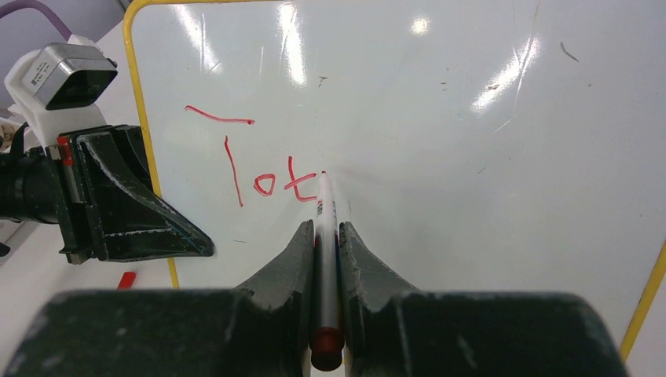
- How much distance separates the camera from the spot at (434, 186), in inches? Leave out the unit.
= 8.5
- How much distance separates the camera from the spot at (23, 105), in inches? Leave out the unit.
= 9.3
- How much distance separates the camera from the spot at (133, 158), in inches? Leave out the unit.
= 10.6
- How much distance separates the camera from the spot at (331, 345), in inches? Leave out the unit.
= 3.3
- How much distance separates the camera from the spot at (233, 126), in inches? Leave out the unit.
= 9.0
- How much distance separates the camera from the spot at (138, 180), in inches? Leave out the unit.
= 10.3
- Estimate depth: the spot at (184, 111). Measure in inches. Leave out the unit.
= 9.2
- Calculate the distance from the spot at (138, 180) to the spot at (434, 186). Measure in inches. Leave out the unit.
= 8.7
